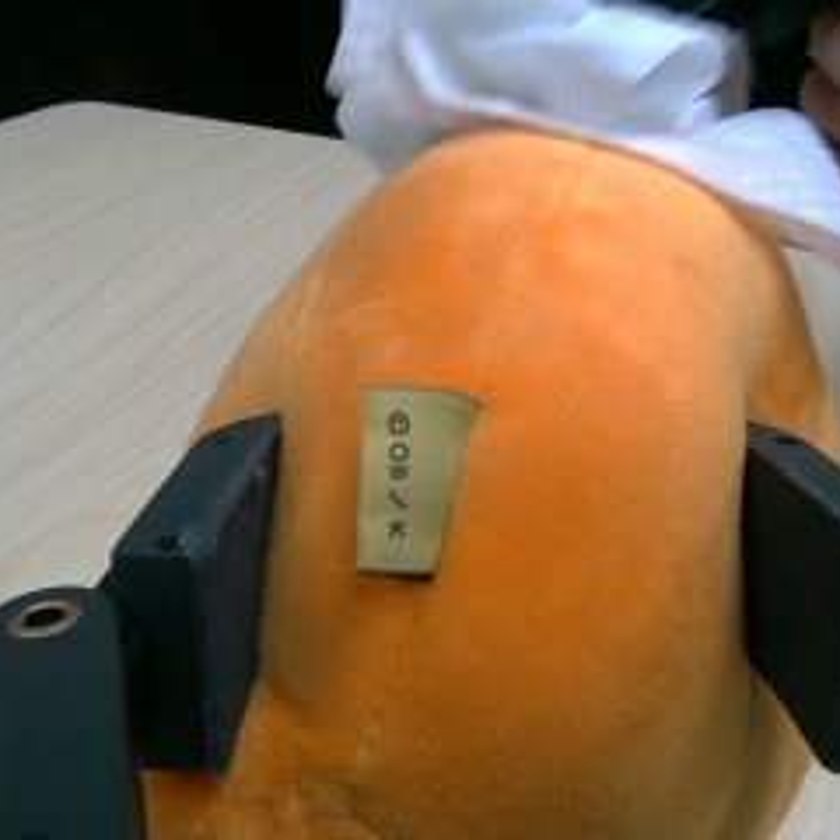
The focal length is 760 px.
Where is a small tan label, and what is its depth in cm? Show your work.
Position in the image: (414, 477)
Endpoints: (407, 571), (422, 390)
Size in pixels = sqrt((422 - 407)^2 + (571 - 390)^2) = 182 px
Physical size: about 1.8 cm
Depth = focal length * physical size / size in pixels = 760 * 1.8 / 182 = 7.5 cm
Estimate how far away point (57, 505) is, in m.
0.221
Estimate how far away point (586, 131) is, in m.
0.122
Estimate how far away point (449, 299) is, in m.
0.084
